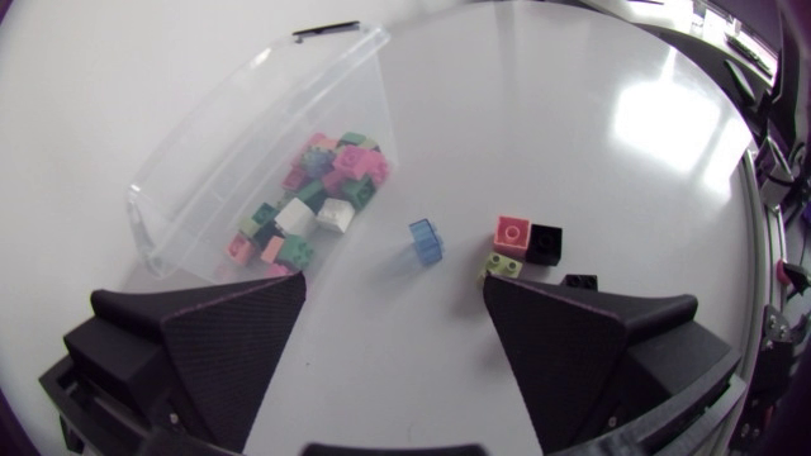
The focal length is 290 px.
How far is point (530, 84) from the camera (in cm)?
40.2
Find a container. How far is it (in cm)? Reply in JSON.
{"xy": [306, 90], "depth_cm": 18.5}
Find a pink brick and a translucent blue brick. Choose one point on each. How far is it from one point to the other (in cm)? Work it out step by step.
Pink brick: at (241, 248), depth ≈ 19.6 cm
Translucent blue brick: at (428, 247), depth ≈ 25.7 cm
Offset across the image ≈ 14.8 cm
Depth offset = 25.7 − 19.6 = 6.1 cm
Total distance = √(offset across the image² + depth offset²) = √(14.8² + 6.1²) = 16.0 cm
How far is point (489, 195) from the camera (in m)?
0.30
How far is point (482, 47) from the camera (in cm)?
51.0
